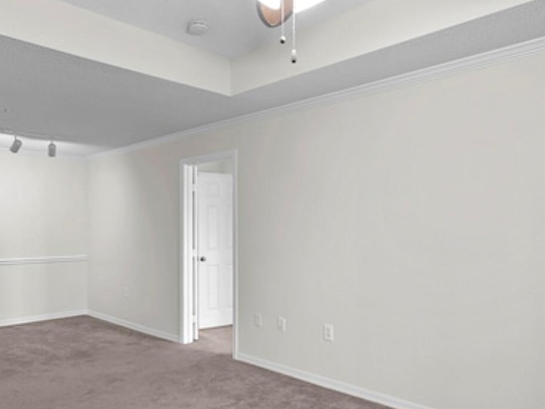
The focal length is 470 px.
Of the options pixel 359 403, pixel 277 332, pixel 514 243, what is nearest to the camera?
pixel 514 243

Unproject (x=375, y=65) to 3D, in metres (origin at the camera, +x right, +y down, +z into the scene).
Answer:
(0.69, -0.93, 3.25)

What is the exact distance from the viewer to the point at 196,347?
16.9 feet

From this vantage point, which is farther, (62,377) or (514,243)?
(62,377)

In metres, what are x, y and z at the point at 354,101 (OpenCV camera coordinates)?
(0.64, -0.81, 3.80)

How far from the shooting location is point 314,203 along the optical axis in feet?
13.3

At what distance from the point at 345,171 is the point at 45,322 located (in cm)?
500

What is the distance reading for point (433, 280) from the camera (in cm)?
328

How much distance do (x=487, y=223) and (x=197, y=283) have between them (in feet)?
11.2

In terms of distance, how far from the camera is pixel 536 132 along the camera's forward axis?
288cm

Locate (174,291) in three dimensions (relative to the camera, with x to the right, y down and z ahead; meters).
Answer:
(-1.17, 1.03, 5.50)

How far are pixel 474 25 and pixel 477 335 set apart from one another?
1.87 m

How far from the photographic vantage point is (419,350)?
3.33m

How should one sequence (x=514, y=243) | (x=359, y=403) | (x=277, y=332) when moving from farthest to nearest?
1. (x=277, y=332)
2. (x=359, y=403)
3. (x=514, y=243)

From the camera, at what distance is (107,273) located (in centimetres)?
665

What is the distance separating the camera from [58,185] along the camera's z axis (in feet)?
22.5

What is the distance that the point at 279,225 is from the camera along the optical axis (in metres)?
4.37

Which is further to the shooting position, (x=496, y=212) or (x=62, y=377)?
(x=62, y=377)

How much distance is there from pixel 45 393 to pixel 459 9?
157 inches

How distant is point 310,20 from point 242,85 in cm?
84

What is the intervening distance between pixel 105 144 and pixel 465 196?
462 centimetres

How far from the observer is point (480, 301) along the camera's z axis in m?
3.06

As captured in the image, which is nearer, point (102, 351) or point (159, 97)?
point (159, 97)
